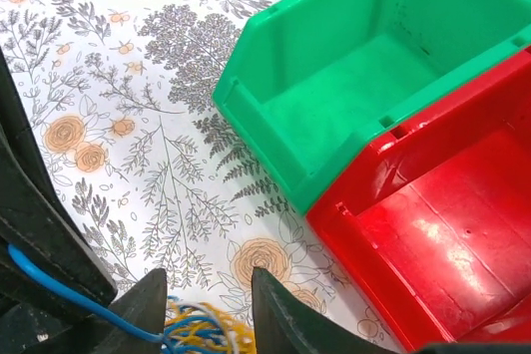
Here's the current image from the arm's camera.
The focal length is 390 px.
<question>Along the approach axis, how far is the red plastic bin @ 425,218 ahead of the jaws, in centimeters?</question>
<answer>approximately 9.5cm</answer>
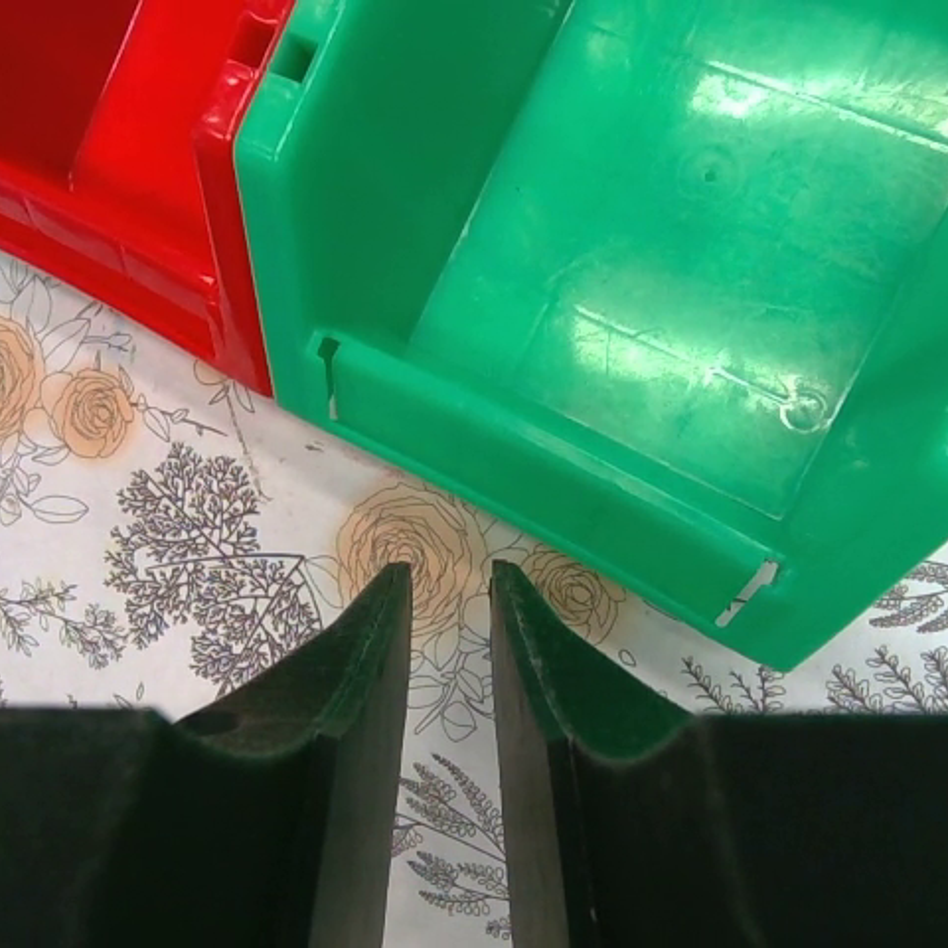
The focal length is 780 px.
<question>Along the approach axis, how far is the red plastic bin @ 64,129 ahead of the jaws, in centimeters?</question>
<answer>approximately 13.6cm</answer>
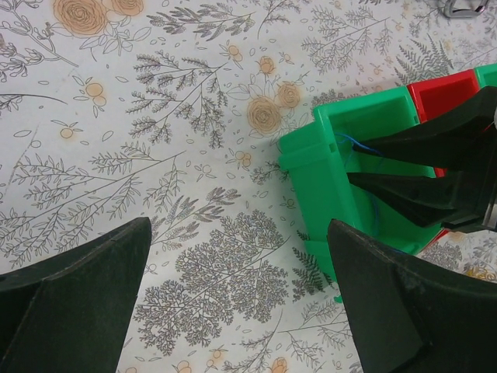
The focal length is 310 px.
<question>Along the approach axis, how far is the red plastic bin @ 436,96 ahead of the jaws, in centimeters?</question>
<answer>approximately 21.9cm</answer>
